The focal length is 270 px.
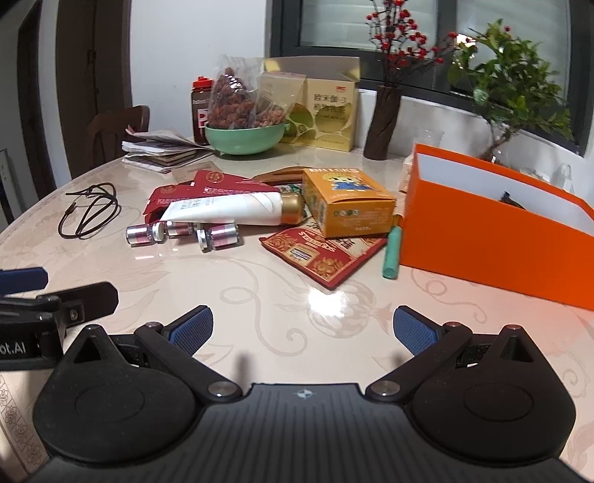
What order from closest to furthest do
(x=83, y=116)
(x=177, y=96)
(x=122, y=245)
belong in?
1. (x=122, y=245)
2. (x=177, y=96)
3. (x=83, y=116)

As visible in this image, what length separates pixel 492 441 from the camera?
0.106ft

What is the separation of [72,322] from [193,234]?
220 millimetres

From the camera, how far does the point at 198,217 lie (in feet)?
0.92

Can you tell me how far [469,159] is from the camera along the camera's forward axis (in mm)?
336

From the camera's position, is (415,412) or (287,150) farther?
(287,150)

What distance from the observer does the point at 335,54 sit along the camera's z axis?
0.59 metres

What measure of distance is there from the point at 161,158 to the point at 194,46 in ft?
1.51

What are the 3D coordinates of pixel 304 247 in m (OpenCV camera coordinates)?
(0.001, 0.007, 0.285)

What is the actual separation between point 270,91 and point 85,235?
1.350 feet

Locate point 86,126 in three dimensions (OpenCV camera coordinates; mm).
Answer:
(-1411, -741, 1273)

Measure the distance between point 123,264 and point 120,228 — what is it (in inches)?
3.50

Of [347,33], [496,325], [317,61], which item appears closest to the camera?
[496,325]

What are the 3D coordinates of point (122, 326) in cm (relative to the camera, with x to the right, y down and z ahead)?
(-15.5, 7.3, 19.3)

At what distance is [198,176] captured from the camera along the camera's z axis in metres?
0.35

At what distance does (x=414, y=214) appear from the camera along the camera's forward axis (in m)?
0.24

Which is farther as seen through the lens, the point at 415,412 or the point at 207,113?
the point at 207,113

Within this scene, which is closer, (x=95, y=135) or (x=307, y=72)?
(x=307, y=72)

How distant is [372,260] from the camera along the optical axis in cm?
28.3

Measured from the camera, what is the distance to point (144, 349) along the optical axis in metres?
0.07

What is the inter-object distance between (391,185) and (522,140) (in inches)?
15.66

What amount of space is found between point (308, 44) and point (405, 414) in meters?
0.82

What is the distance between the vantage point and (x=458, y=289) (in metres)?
0.25
